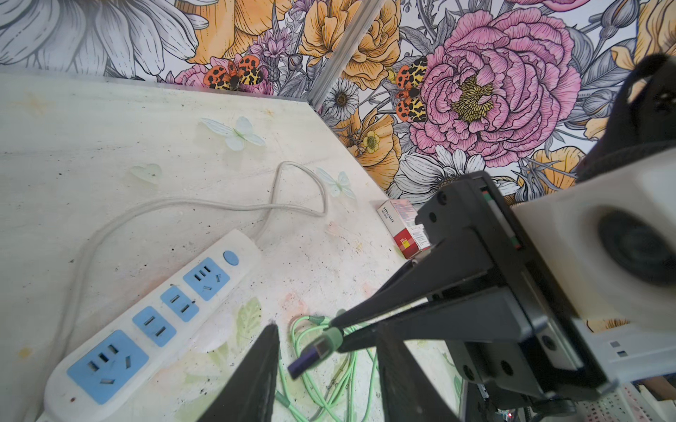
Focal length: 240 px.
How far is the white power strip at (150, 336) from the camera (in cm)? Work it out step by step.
Real span ≈ 5.0 cm
Edge pixels: (127, 310), (168, 357)
Span in pixels = √((168 - 127)² + (357 - 310)²) = 62 px
Distance from the camera = focal length × real span / span in pixels = 240 × 5.0 / 62 = 19.4 cm
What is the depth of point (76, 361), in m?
0.167
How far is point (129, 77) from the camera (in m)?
0.417
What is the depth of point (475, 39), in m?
0.572
